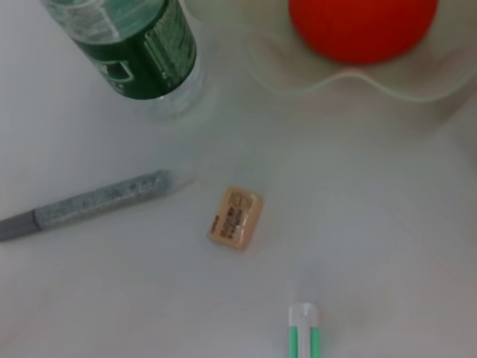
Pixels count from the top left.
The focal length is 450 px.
How wide should I open the fingers to get around the small tan eraser? (Unit: millimeters) Tell me briefly. To grasp the small tan eraser, the gripper must open about 22 mm.
depth of the small tan eraser
(Unit: millimeters) Tell me briefly. The small tan eraser appears at a camera distance of 252 mm.
how long is the thing, the small tan eraser
(Unit: millimeters) Tell me briefly. Tip to tip, the small tan eraser measures about 32 mm.
